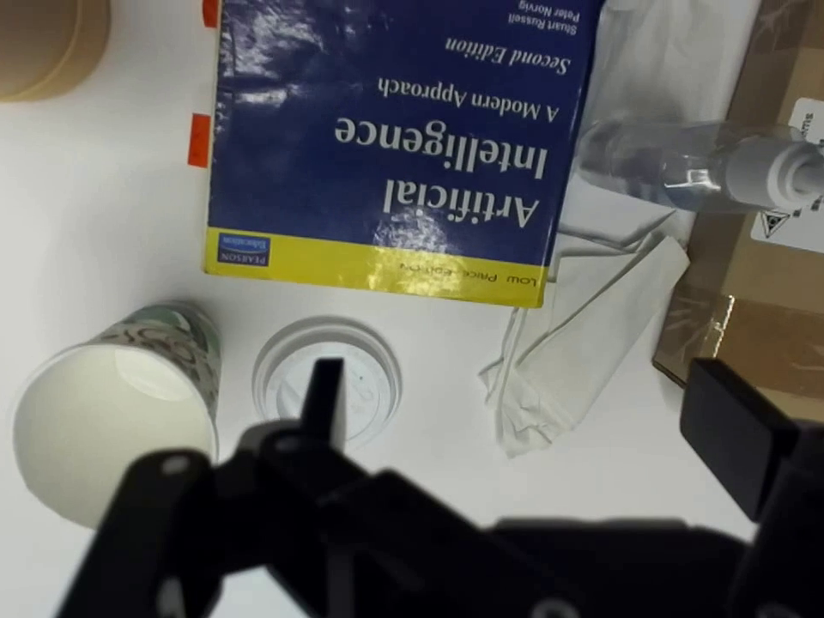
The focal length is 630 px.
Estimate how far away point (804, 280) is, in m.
0.36
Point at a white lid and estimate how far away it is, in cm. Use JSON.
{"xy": [318, 337], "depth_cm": 37.6}
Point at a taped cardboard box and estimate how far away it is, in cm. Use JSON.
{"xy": [807, 286], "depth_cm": 36.1}
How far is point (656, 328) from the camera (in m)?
0.41
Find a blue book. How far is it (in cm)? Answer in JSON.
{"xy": [399, 110], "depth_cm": 30.6}
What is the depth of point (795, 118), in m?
0.34
